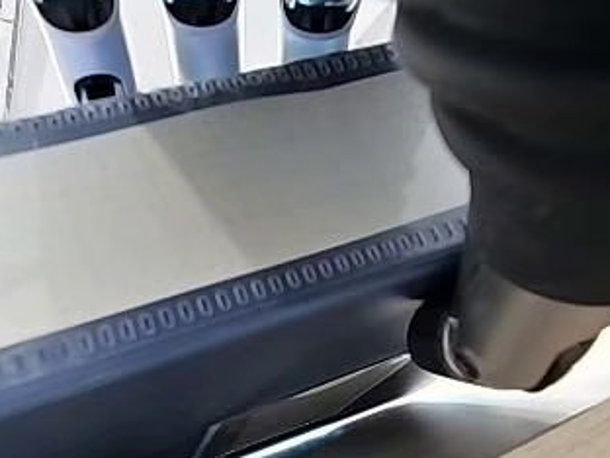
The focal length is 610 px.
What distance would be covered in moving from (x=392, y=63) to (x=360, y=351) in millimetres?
59

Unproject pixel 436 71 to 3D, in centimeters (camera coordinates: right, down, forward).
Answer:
(1.4, -1.7, 7.1)

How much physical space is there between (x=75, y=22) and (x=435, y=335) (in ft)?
0.294

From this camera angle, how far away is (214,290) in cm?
9.4

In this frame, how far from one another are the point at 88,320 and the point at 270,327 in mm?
28

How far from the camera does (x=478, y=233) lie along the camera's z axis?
0.087m

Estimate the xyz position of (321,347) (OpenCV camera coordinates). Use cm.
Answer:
(0.3, 2.2, 11.3)

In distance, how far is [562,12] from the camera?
57 mm

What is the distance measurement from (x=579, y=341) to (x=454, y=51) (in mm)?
48

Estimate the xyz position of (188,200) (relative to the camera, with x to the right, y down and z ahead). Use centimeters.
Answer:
(-1.9, -0.5, 9.9)

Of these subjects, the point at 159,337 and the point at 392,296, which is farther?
the point at 392,296

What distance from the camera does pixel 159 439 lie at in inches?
4.46

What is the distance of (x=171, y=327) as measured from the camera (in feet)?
0.293

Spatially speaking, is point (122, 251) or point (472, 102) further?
point (122, 251)

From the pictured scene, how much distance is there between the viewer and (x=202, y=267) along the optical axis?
9.4 cm

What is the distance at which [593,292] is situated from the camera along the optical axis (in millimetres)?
79

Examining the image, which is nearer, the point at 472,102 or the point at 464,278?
the point at 472,102

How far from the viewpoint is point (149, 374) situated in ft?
0.287

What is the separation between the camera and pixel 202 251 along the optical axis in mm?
96

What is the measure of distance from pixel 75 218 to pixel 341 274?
4.4cm
